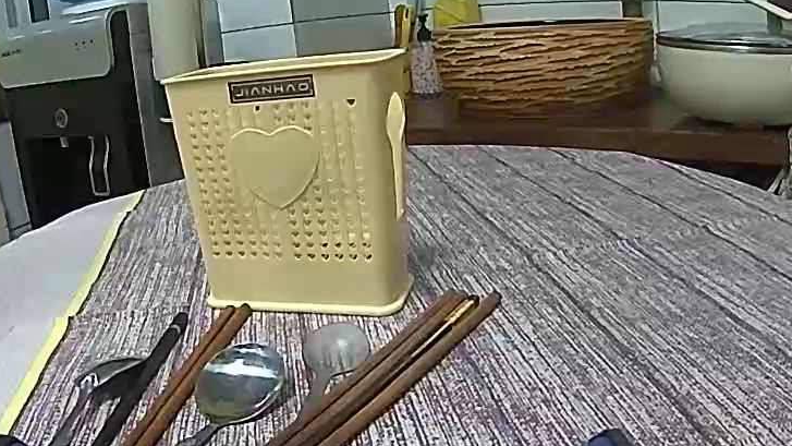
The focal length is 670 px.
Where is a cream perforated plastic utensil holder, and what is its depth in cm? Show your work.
Location: (294, 148)
Endpoints: (187, 185), (404, 182)
Apparent size = √((404 - 187)² + (185 - 182)²) = 217 px
True size ≈ 13.6 cm
Depth = focal length · true size / apparent size = 670 · 13.6 / 217 = 42.0 cm
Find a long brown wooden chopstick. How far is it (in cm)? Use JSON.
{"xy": [470, 315], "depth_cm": 38.3}
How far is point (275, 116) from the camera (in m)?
0.382
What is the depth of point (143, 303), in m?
0.467
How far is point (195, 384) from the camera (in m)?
0.331
